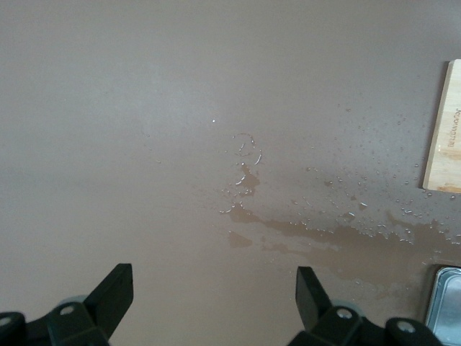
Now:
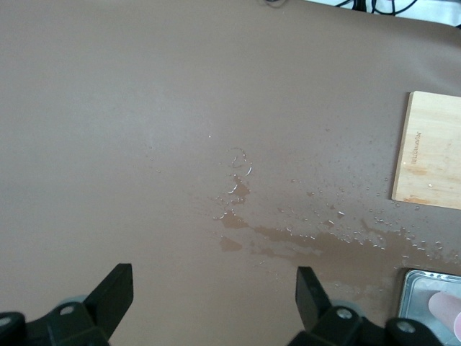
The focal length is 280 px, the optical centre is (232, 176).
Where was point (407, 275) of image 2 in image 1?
[439, 273]
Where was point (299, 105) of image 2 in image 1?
[315, 82]
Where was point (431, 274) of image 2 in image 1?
out of view
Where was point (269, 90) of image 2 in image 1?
[279, 65]
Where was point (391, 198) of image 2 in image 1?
[422, 187]
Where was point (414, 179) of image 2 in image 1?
[451, 165]
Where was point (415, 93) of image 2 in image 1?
[455, 62]
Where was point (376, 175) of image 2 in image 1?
[405, 161]
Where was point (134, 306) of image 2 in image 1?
[136, 306]
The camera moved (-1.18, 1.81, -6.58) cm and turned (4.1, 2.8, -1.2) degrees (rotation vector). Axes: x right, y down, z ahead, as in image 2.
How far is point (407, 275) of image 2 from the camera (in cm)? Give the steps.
Same point in image 1: (439, 273)
Lens distortion: small
Without the rotation = (439, 273) rotated by (-4.1, -2.8, 1.2) degrees = (422, 296)
Parallax in y = 296 - 275 = 21 px
Pixels from centre = 296 - 176 = 120 px
Depth = (focal length * move down - pixels from centre * move ahead) / parallax = (280 * 1.81 - 120 * (-6.58)) / 21 = (506.8 - (-789.6)) / 21 = 1296.4 / 21 = 61.7 cm
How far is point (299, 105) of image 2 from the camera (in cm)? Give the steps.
Same point in image 1: (315, 82)
Lens distortion: small
Without the rotation = (315, 82) rotated by (-4.1, -2.8, 1.2) degrees = (300, 106)
Parallax in x = 300 - 299 = 1 px, too small to triangulate
Estimated depth ≈ 61.3 cm
